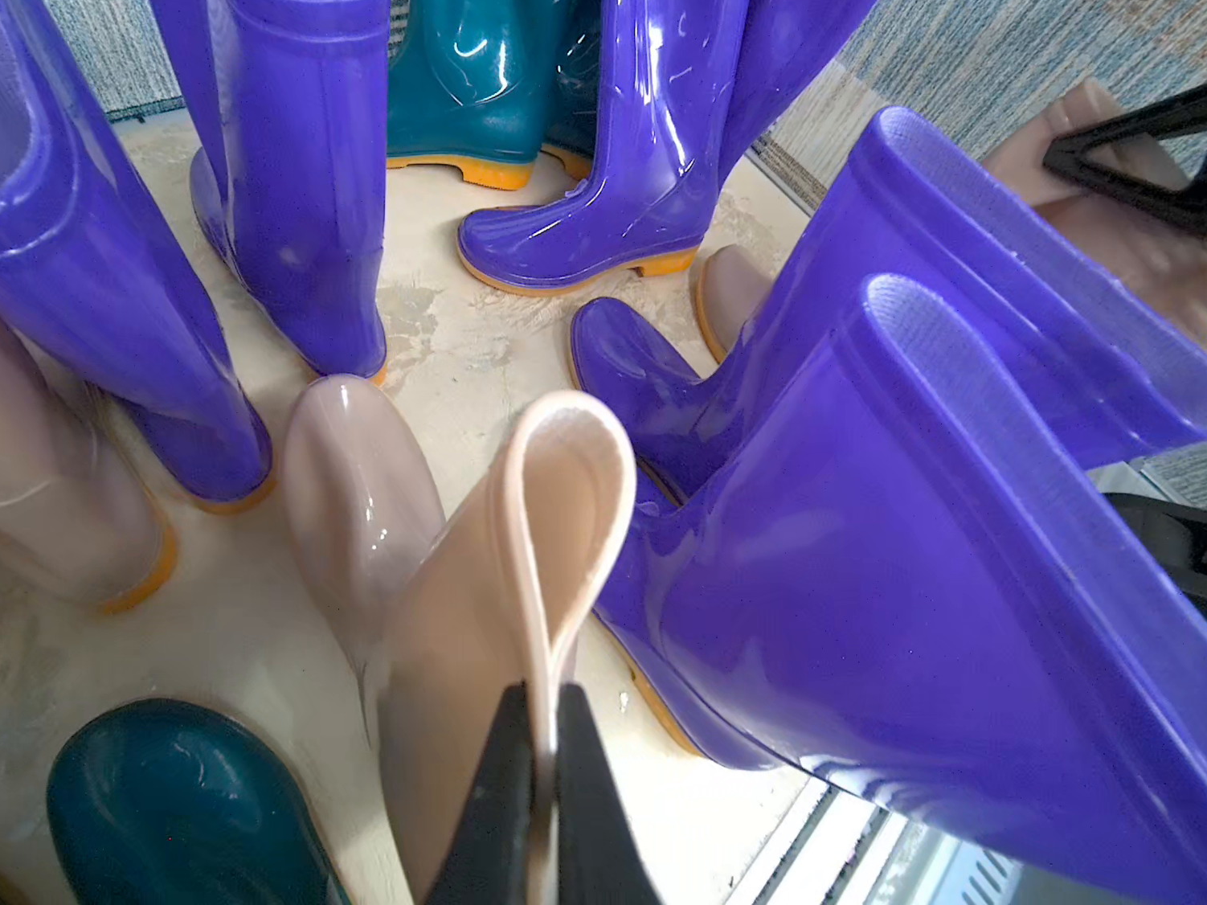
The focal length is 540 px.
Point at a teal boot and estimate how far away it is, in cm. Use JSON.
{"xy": [472, 72], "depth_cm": 46.7}
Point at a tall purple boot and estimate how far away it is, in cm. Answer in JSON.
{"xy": [1126, 391], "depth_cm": 18.2}
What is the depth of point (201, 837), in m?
0.24
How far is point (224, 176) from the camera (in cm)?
30.3
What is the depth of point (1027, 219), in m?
0.21
